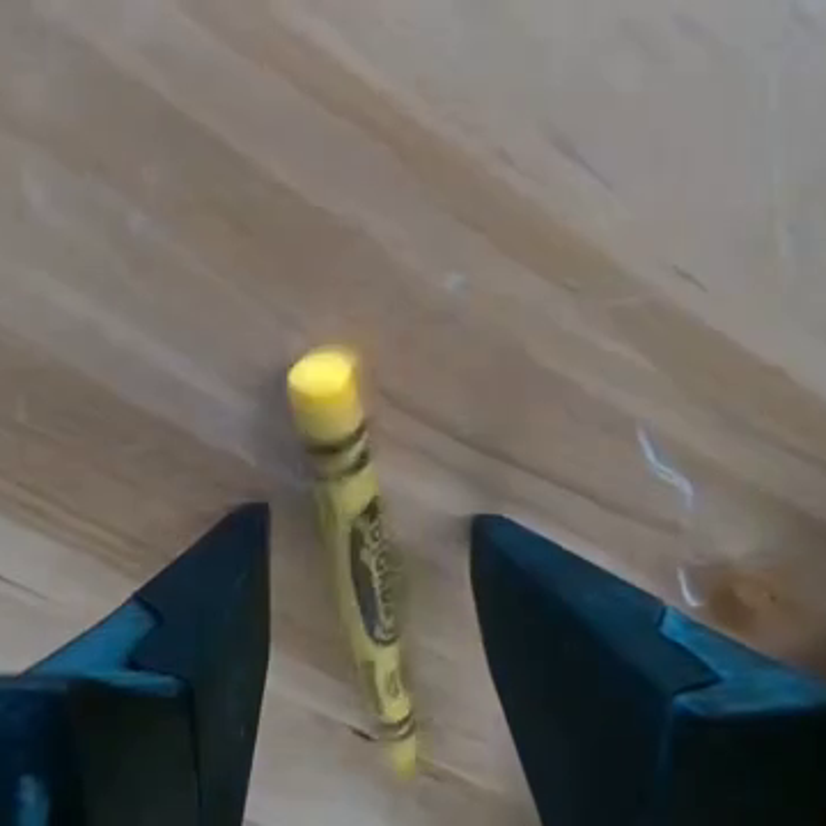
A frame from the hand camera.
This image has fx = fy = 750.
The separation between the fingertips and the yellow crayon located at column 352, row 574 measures 0.8 cm.
